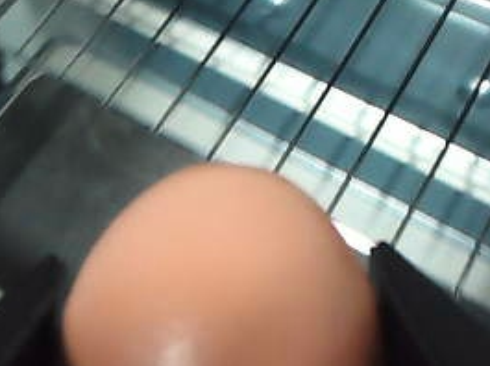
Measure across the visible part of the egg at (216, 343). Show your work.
Actual span ≈ 3.7 cm
Opposite edges: (63, 343), (379, 343)
Span in the image = 379 - 63 = 316 px
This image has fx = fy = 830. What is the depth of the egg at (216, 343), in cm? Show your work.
Depth = focal length * actual span / span in the image = 830 * 3.7 / 316 = 9.7 cm
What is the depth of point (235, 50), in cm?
35.1
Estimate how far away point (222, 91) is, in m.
0.359
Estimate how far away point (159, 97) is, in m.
0.374
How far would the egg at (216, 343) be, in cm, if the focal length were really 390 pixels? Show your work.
Depth = focal length * actual span / span in the image = 390 * 3.7 / 316 = 4.6 cm
